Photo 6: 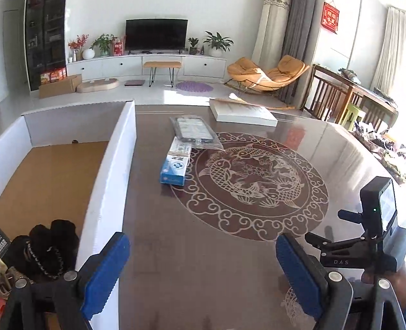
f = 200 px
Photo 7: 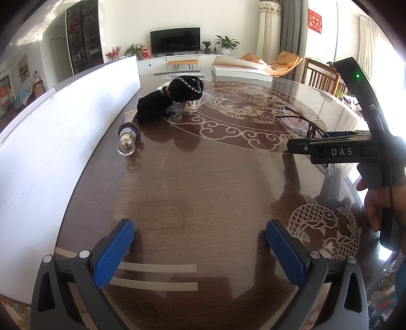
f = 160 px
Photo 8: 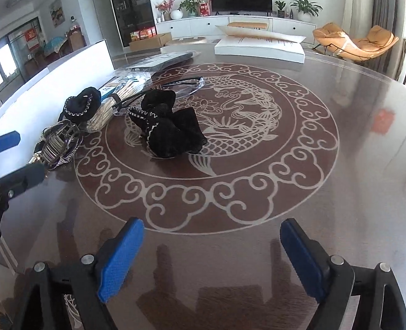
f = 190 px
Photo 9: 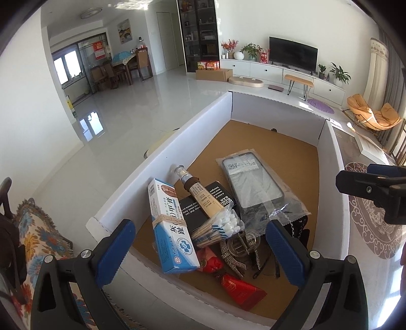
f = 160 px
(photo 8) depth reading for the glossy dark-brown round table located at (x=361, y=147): 168 millimeters
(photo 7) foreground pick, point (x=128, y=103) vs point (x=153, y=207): Point (x=153, y=207)
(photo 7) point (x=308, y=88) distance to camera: 499 millimeters
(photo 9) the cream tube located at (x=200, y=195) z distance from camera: 253 millimeters
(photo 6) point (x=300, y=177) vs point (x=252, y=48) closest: Point (x=300, y=177)
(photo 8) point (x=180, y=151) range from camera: 172 millimeters
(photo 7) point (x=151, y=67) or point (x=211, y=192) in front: Point (x=211, y=192)
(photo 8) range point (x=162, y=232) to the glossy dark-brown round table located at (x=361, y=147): 233 millimeters
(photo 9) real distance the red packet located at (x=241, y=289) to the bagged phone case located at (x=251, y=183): 177 millimeters
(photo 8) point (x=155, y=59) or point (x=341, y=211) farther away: Point (x=155, y=59)
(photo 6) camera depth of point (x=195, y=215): 311 millimeters
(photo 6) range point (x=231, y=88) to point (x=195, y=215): 2600 millimeters
